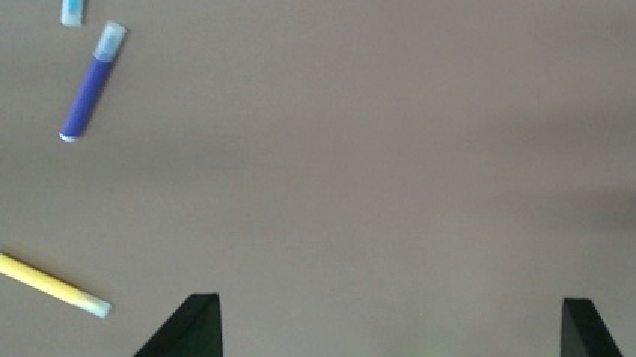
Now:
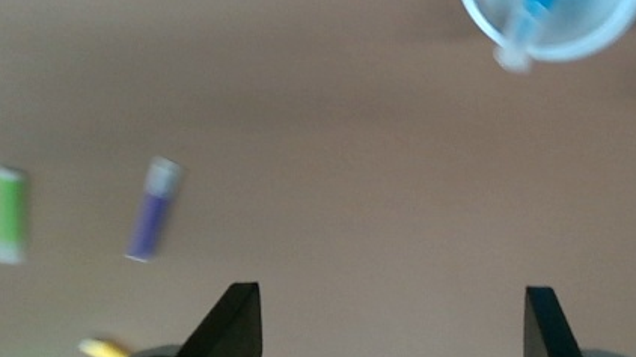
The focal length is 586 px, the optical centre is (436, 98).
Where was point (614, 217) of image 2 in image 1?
[537, 50]
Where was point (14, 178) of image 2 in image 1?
out of view
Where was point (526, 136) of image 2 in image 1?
out of view
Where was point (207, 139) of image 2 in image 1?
out of view
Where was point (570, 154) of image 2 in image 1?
out of view
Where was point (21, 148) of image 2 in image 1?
out of view
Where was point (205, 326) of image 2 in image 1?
on the gripper
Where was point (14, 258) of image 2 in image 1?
out of view
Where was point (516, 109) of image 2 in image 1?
out of view
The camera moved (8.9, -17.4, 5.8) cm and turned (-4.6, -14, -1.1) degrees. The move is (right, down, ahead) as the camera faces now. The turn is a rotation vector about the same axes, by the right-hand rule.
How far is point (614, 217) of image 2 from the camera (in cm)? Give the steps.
Same point in image 1: (537, 50)
Lens distortion: small
Corrected for the turn = (537, 50) rotated by (4.6, 14, 1.1) degrees = (698, 0)
Parallax in y = 0 - 217 = -217 px
Pixels from centre = 0 - 98 = -98 px
Depth = (focal length * move down - pixels from centre * move ahead) / parallax = (586 * (-17.4) - (-98) * 5.8) / (-217) = (-10196.4 - (-568.4)) / (-217) = -9628 / (-217) = 44.4 cm
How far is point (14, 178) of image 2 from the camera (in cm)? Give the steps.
Same point in image 1: out of view, so can't triangulate
Estimated depth: about 58.7 cm
